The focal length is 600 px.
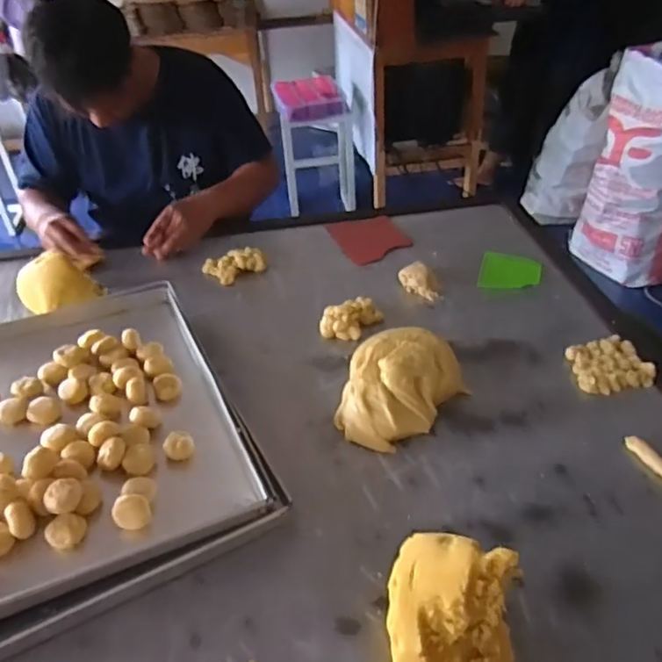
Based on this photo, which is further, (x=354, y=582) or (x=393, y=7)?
(x=393, y=7)

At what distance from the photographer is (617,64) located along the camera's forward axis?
6.932ft

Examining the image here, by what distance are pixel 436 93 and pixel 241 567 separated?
2233 mm

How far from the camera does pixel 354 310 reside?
100.2 centimetres

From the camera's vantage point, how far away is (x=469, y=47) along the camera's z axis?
226.3cm

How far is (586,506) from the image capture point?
2.339 feet

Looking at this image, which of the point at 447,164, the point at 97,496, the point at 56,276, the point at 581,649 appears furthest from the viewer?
the point at 447,164

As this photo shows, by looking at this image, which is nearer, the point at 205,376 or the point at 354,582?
the point at 354,582

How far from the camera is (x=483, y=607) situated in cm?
54.1

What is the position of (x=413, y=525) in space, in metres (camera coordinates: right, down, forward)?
(0.098, 0.230, 0.704)

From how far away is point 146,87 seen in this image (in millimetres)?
1274

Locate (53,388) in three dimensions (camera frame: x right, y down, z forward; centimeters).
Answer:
(-39.7, 8.2, 85.1)

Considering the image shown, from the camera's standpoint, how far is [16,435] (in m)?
0.798

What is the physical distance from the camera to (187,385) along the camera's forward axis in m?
0.862

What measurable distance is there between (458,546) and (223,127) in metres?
1.120

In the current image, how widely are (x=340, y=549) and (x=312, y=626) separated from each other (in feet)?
0.302

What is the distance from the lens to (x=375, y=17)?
2.163 metres

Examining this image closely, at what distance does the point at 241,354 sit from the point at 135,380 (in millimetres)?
198

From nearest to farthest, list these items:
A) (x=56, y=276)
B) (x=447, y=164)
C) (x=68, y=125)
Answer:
(x=56, y=276)
(x=68, y=125)
(x=447, y=164)

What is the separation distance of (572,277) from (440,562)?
2.363 ft

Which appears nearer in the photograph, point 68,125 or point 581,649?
point 581,649

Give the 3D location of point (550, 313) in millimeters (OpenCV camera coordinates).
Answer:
(374, -31, 1018)

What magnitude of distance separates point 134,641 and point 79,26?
37.90 inches
